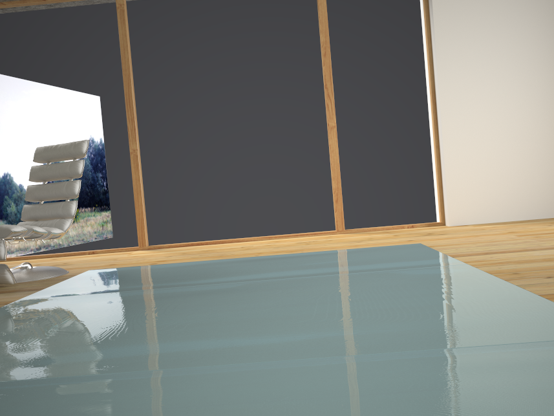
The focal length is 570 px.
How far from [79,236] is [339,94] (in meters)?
2.81

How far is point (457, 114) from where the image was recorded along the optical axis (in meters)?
5.19

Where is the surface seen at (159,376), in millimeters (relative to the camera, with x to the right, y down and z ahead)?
(-323, 462, 1572)

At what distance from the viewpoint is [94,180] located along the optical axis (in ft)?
17.9

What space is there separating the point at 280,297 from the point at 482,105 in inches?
137

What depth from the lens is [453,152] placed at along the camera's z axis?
5206 millimetres

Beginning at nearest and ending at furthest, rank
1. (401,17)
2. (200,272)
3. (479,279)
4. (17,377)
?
(17,377) < (479,279) < (200,272) < (401,17)

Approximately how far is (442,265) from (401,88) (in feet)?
8.87

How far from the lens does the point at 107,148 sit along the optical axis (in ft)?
17.8

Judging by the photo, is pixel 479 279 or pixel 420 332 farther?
pixel 479 279

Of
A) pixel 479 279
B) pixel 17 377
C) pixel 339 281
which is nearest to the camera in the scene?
pixel 17 377

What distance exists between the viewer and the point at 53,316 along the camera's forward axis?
8.34 feet

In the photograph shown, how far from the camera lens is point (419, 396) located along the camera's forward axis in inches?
50.2

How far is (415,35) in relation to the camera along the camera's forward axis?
5.32m

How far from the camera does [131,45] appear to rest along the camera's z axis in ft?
17.7

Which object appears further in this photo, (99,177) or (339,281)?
(99,177)

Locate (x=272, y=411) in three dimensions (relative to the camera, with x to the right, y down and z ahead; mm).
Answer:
(-10, 447, 1258)

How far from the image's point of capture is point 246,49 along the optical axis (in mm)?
5361

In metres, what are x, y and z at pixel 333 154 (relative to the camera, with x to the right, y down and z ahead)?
(0.53, -0.50, 5.36)

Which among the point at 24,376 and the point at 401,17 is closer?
the point at 24,376

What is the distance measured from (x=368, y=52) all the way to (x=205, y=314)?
12.2 ft

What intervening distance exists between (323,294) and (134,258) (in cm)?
262

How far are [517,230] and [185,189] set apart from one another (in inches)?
115
